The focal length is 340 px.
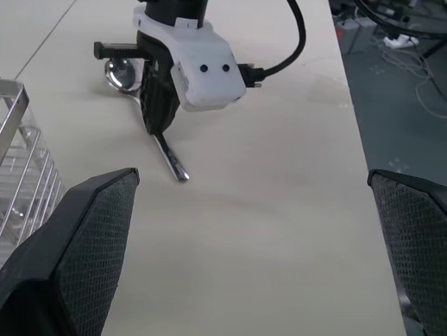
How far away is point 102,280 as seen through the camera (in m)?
0.075

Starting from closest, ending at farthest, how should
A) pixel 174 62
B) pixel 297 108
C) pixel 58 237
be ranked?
pixel 58 237 < pixel 174 62 < pixel 297 108

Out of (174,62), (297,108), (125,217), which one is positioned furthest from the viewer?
(297,108)

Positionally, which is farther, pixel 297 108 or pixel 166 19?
pixel 297 108

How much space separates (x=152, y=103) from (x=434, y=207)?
266 mm

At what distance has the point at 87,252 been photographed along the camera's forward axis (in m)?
0.069

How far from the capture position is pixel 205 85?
23.7 centimetres

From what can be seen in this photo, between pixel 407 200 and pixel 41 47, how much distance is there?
44.7 centimetres

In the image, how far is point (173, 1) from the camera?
24.9 centimetres

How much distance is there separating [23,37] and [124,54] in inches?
7.91

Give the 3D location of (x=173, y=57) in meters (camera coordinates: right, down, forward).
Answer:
(-0.038, -0.083, 0.253)

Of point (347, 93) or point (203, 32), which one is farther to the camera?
point (347, 93)

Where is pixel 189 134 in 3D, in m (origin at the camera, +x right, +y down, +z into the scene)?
(-0.035, -0.035, 0.348)

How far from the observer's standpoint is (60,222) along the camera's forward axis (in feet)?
0.223

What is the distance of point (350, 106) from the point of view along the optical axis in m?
0.414

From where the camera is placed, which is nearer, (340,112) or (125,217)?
(125,217)

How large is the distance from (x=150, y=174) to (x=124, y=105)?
0.314 ft

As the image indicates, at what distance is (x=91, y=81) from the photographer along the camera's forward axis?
37.8cm

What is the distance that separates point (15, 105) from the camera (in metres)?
0.169

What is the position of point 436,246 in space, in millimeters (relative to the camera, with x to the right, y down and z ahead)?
(45, 17, 72)

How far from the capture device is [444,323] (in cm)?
6.9

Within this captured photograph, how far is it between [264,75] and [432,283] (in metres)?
0.235

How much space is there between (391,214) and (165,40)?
216mm
